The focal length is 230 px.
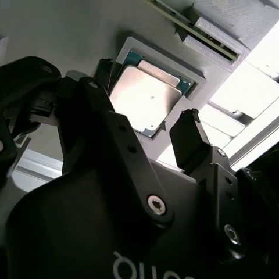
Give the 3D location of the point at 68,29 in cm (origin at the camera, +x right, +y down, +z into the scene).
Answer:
(-4.4, -6.8, 14.1)

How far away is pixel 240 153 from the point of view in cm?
21.7

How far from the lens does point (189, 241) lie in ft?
0.24

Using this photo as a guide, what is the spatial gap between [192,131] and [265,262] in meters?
0.08

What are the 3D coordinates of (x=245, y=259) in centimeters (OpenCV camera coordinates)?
(3.6, 4.1, 8.0)

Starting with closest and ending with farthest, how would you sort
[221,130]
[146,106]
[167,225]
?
[167,225] → [146,106] → [221,130]

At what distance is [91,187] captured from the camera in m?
0.07

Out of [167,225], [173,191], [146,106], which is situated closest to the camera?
[167,225]

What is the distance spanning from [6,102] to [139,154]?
0.162 feet

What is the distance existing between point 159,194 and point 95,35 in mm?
114

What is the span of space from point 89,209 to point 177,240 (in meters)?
0.03

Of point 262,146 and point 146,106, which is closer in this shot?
point 146,106

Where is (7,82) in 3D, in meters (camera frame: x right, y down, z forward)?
(-0.049, -0.022, 0.084)

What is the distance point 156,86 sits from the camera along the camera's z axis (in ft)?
0.49

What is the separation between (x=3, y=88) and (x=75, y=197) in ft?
0.16

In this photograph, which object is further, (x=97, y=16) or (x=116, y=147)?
(x=97, y=16)

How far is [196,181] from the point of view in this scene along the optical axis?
4.41 inches

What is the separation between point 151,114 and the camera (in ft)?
0.54

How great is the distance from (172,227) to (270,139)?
16.9 cm

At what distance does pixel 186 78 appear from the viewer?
0.15 m

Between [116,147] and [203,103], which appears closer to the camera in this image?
[116,147]

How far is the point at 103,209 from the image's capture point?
6.8 centimetres

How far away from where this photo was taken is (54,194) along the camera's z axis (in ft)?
0.21
